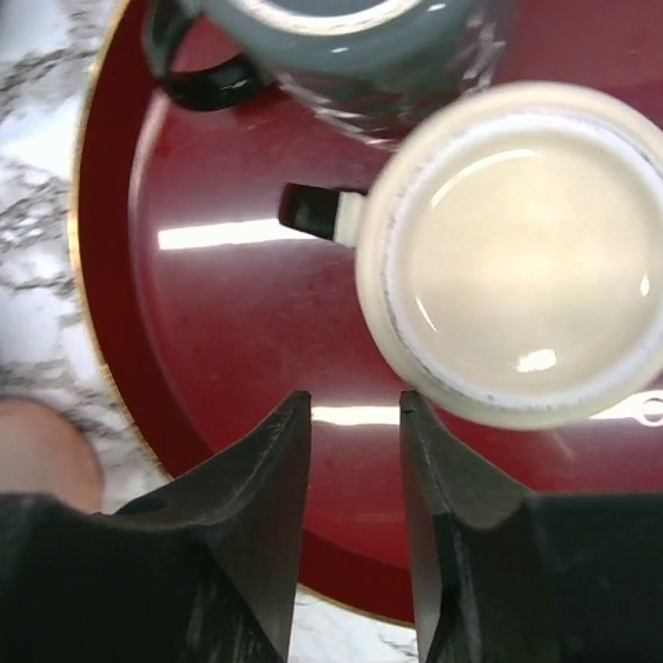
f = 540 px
If your eyes travel up the frame, which of the grey mug at pixel (375, 65) or the cream mug at pixel (531, 235) is the final one they meet?
a: the cream mug b: the grey mug
Answer:
b
In standard pixel coordinates, does the cream mug at pixel (531, 235) have a larger x-coordinate than the grey mug at pixel (375, 65)?
a: no b: yes
Answer:
b
